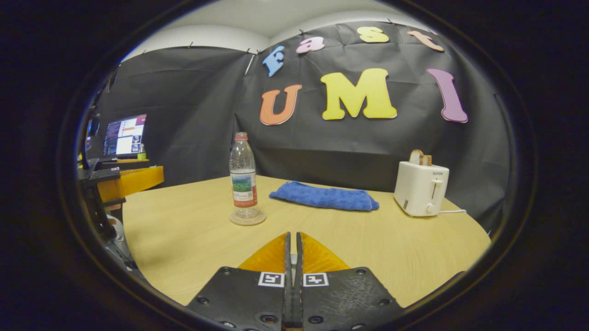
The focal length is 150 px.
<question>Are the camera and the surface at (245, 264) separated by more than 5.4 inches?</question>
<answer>No.</answer>
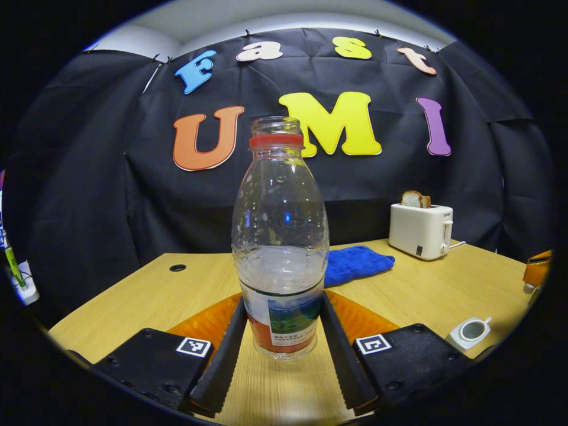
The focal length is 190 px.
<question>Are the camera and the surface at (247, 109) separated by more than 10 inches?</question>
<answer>Yes.</answer>
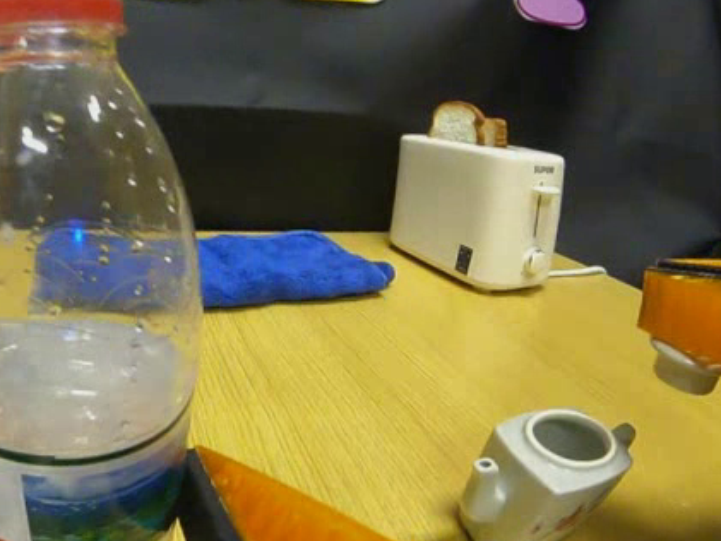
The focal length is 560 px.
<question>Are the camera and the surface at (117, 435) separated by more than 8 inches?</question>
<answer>No.</answer>
